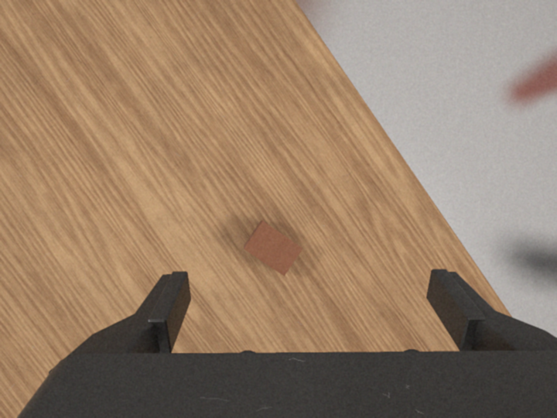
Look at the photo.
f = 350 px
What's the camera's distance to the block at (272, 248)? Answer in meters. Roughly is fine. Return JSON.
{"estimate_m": 0.36}

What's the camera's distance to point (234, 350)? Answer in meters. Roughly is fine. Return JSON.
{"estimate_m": 0.40}

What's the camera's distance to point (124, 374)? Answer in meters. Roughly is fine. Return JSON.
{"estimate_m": 0.06}

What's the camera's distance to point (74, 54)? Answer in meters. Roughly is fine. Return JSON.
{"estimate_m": 0.38}

